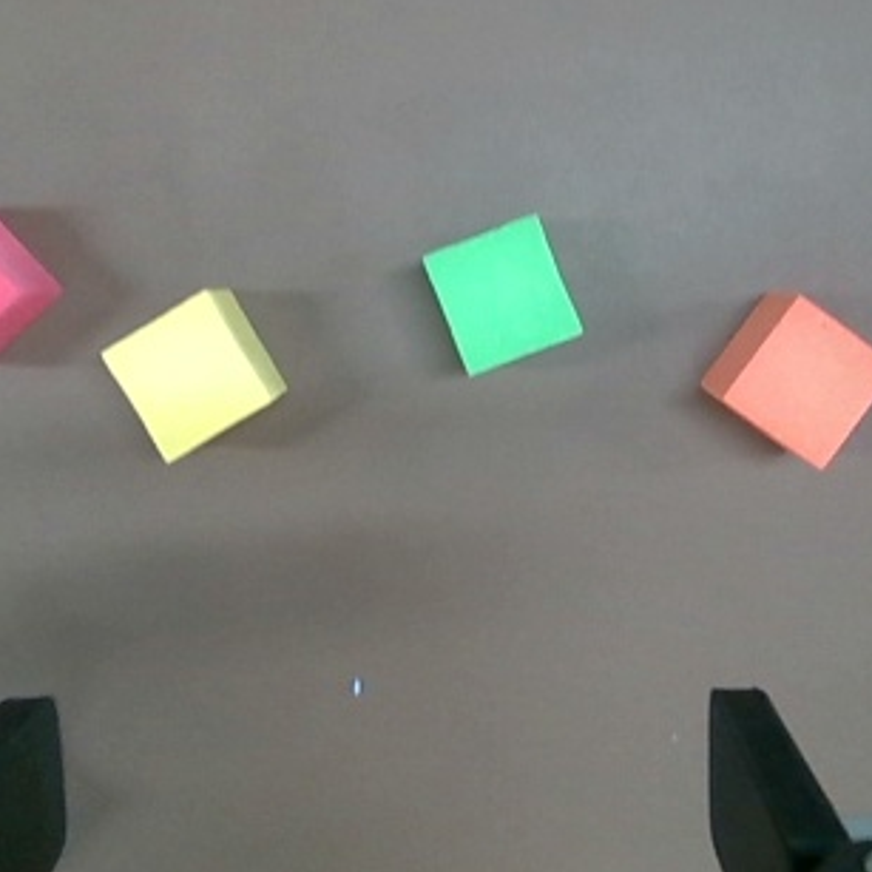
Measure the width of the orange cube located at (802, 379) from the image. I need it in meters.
0.072 m
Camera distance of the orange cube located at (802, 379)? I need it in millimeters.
519 mm
